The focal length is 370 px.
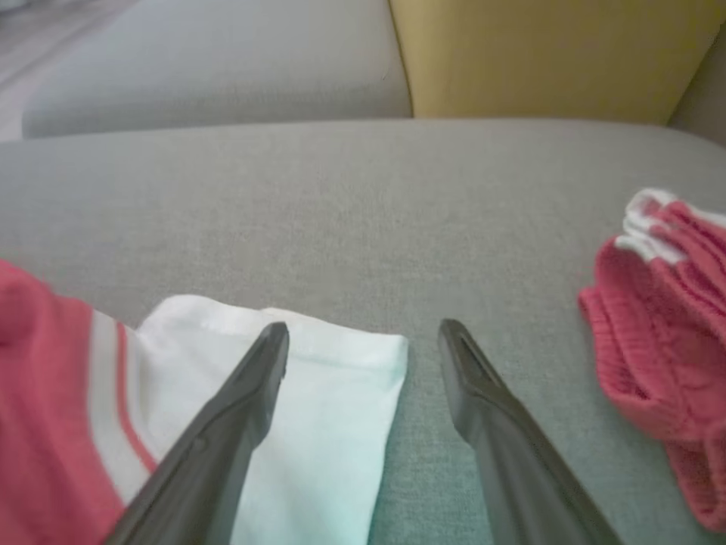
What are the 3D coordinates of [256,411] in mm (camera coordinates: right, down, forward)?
(-23, 31, 79)

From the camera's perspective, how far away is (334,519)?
0.125 m

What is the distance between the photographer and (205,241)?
222mm

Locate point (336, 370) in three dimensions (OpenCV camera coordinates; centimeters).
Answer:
(-1.2, 4.4, 16.3)

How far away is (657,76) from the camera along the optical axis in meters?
0.423

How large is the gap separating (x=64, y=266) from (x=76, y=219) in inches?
1.81

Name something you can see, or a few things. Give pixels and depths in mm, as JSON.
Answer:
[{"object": "white sleeve", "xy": [327, 402], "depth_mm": 154}, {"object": "yellow cushion", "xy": [554, 53], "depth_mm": 402}]

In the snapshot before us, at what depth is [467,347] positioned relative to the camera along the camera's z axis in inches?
3.78

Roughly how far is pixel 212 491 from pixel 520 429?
5.9 cm

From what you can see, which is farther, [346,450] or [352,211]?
[352,211]

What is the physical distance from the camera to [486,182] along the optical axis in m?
0.265

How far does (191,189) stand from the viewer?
0.858 ft

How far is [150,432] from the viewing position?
0.423 ft

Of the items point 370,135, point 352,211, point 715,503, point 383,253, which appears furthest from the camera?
point 370,135

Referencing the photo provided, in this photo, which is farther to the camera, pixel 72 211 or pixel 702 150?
pixel 702 150

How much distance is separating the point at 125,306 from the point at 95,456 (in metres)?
0.107

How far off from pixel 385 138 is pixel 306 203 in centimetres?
10.7

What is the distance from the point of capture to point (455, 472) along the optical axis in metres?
0.138
